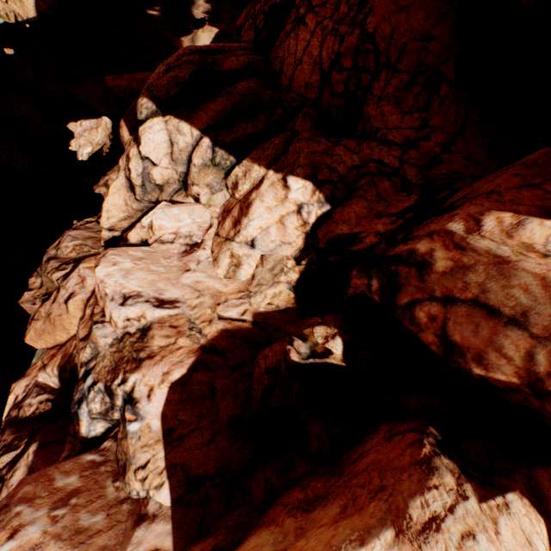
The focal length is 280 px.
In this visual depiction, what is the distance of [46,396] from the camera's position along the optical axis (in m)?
7.58

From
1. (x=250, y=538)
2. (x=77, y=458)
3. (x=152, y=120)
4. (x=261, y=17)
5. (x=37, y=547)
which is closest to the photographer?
(x=250, y=538)

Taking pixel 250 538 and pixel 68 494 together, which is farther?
pixel 68 494

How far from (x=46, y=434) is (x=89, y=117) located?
1540 centimetres

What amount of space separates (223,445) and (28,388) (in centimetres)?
759

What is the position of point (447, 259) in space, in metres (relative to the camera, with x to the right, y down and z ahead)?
(2.35, -0.22, 3.77)

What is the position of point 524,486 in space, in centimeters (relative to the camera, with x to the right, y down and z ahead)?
(233, 197, 257)

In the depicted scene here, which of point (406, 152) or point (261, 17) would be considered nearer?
point (406, 152)

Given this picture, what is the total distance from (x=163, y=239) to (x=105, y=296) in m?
2.26

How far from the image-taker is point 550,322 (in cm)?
284

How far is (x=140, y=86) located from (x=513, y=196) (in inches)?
761

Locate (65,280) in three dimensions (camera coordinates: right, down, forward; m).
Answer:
(-6.62, 0.15, 8.66)

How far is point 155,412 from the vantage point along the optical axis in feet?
13.9

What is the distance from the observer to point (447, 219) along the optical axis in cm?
409

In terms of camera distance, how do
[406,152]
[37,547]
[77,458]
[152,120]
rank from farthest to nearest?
[152,120] → [406,152] → [77,458] → [37,547]

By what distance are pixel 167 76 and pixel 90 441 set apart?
824 centimetres

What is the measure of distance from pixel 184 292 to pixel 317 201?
3658 mm

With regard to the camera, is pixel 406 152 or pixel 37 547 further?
pixel 406 152

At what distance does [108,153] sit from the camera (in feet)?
45.1

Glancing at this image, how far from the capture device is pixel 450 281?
368 centimetres

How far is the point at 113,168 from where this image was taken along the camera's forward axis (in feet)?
43.7

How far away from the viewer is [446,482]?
8.18 ft

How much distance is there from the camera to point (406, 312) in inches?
155
